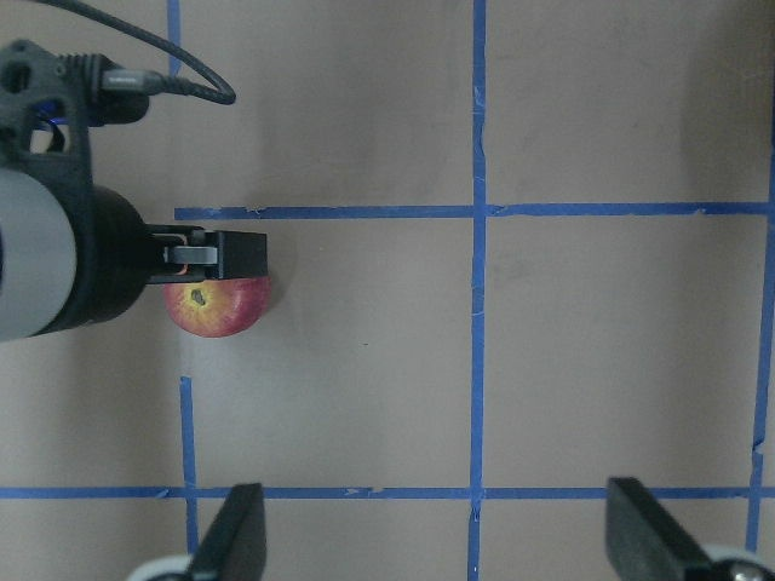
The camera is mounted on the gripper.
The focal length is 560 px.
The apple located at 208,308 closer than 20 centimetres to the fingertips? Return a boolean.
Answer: False
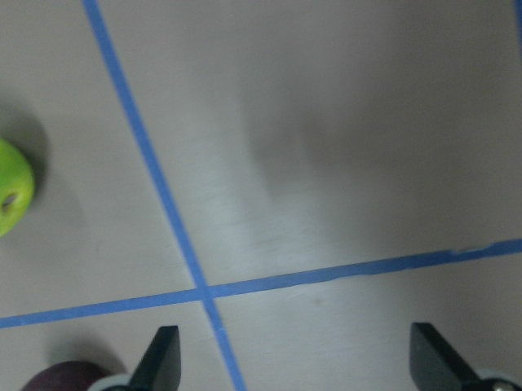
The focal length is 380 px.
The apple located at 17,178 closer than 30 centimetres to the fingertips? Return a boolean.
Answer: True
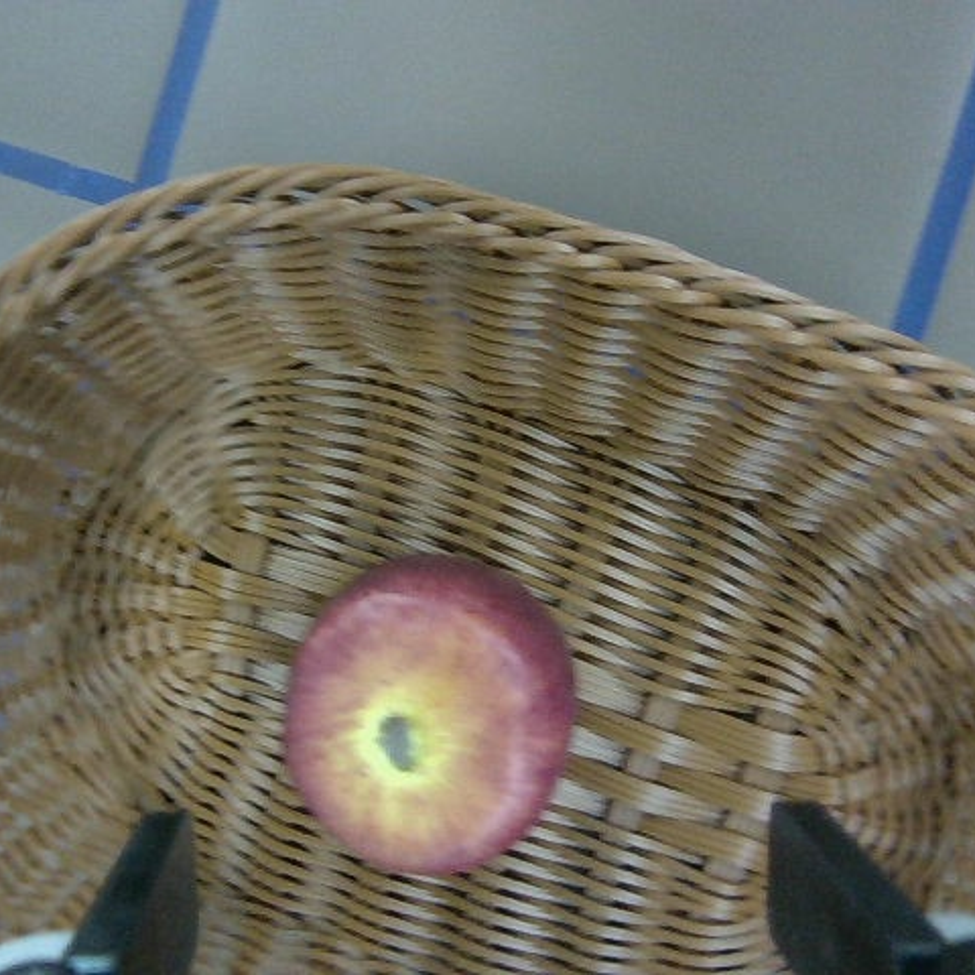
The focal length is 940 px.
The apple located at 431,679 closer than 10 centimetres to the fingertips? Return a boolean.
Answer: True
